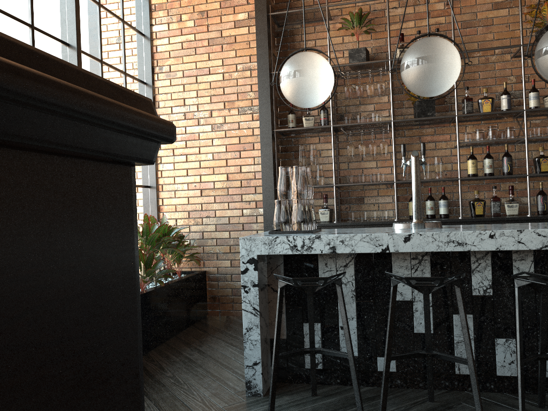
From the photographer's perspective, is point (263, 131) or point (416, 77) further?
point (263, 131)

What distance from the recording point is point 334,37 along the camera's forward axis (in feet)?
16.1

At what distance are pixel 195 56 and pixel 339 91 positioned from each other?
1506mm

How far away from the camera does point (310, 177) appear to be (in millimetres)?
3072

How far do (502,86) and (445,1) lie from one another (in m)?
1.01

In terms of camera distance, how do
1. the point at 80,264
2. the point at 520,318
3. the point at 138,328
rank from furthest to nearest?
the point at 520,318 → the point at 138,328 → the point at 80,264

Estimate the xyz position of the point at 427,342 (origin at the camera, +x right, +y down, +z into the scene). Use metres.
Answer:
(0.79, 0.71, 2.45)

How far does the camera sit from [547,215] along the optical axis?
13.1 feet

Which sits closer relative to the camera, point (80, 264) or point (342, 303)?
point (80, 264)

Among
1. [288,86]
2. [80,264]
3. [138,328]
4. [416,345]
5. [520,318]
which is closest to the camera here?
[80,264]

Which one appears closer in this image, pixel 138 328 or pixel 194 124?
pixel 138 328

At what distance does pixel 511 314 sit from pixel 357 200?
2427 mm

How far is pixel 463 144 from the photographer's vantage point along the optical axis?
450cm

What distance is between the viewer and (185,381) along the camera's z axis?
2954 millimetres

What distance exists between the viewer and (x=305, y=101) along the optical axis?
9.44ft

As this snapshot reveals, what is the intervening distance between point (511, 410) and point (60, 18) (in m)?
3.97

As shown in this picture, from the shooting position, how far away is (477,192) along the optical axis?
438cm

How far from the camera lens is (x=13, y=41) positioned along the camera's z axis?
260 mm

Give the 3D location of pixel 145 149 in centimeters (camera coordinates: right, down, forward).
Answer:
(-11, -5, 39)

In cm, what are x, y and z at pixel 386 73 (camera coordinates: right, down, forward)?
(110, -129, 464)

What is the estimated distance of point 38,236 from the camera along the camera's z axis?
0.96ft

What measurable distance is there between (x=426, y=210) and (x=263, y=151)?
5.45ft

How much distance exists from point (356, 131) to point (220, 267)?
196 cm
